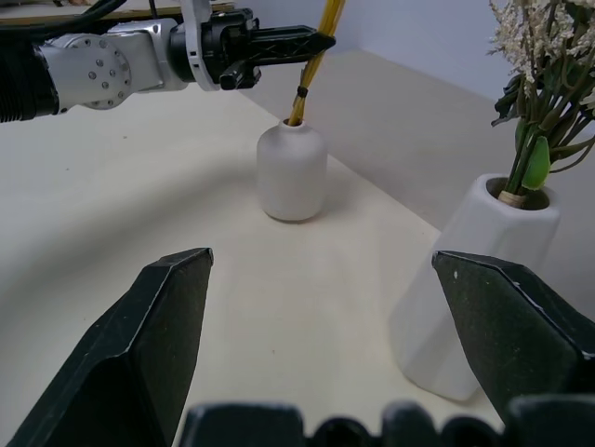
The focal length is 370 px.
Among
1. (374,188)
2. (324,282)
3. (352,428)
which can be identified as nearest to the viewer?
(352,428)

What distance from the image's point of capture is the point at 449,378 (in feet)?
0.764

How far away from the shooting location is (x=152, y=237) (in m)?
0.365

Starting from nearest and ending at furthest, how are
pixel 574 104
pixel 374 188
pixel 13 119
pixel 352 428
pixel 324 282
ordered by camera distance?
pixel 352 428 → pixel 574 104 → pixel 13 119 → pixel 324 282 → pixel 374 188

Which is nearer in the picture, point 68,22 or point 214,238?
point 68,22

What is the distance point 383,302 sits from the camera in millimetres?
308

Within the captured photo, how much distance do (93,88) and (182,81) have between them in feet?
0.244

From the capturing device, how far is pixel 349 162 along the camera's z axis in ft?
1.588

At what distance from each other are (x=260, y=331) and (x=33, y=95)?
0.764 ft

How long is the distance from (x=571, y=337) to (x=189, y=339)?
7.4 centimetres

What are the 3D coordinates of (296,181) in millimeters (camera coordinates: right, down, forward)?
(3, -39, 341)

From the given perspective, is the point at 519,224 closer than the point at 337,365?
Yes

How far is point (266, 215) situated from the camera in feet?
1.300

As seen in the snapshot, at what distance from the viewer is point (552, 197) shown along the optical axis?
0.178m

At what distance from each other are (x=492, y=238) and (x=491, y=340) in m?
0.117

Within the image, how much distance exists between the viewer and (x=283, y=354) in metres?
0.269

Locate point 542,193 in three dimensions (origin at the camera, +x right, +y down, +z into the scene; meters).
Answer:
(0.124, -0.015, 0.180)

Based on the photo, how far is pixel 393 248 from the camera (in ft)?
1.184

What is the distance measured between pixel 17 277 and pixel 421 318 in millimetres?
336

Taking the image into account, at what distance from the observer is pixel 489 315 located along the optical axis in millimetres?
79

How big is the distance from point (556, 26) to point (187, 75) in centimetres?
26.2

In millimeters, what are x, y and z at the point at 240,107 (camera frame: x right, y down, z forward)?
(-89, -196, 623)

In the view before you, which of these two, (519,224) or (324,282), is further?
(324,282)
